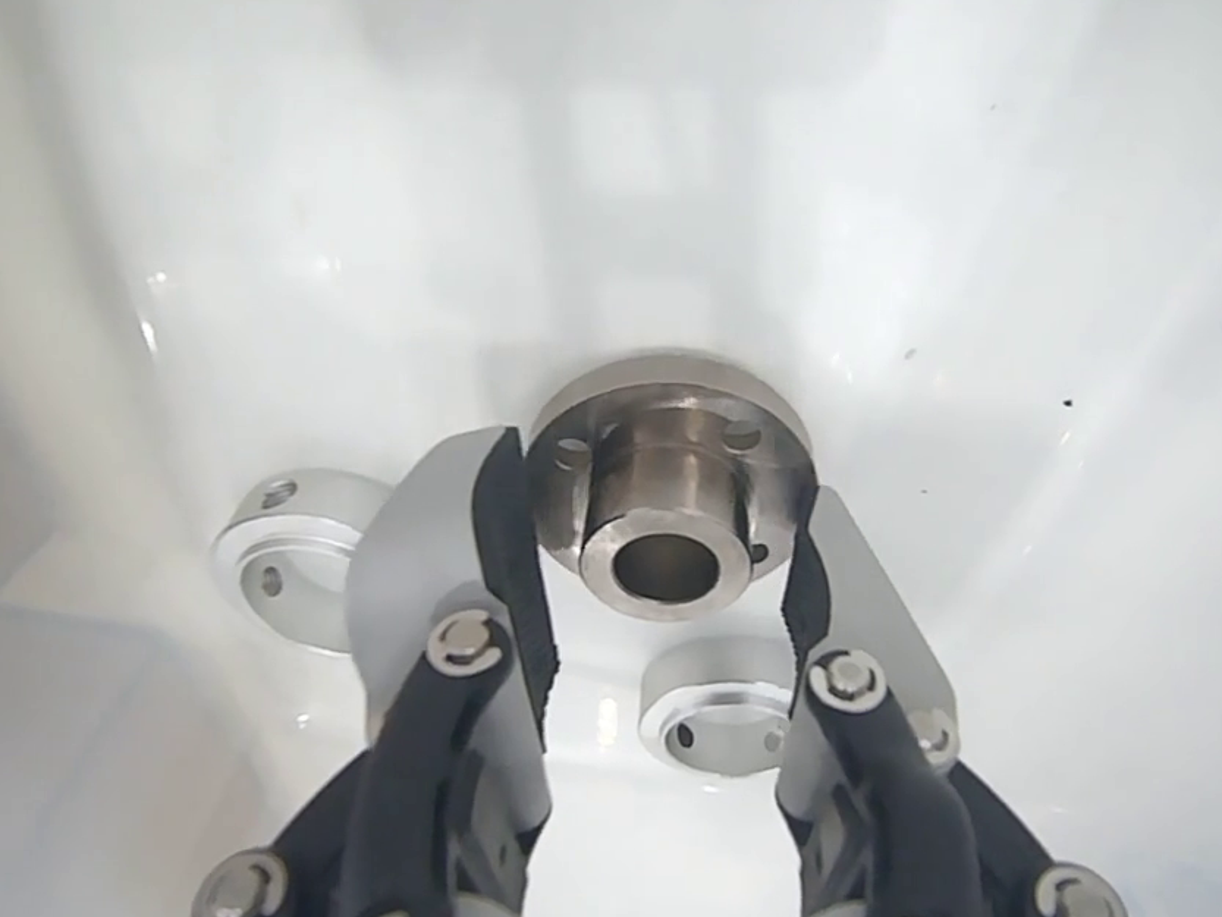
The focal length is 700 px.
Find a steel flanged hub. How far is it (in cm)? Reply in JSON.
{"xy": [666, 517], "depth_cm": 11.9}
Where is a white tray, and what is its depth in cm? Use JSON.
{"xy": [1062, 163], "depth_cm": 9.7}
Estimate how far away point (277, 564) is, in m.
0.160
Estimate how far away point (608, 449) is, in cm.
12.5
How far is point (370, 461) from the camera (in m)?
0.142
